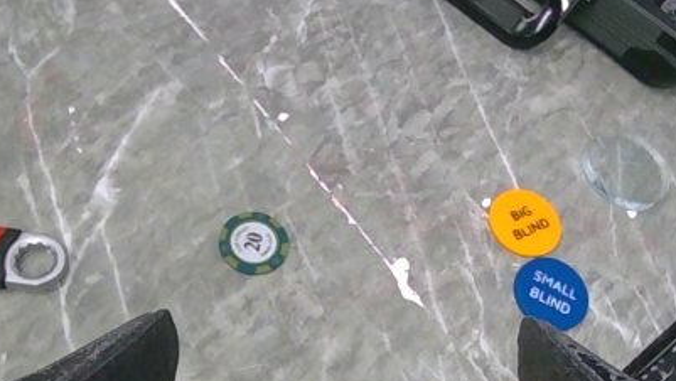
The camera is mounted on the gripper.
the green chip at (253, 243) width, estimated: 4 cm.
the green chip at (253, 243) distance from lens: 42 cm.
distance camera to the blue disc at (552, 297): 45 cm.
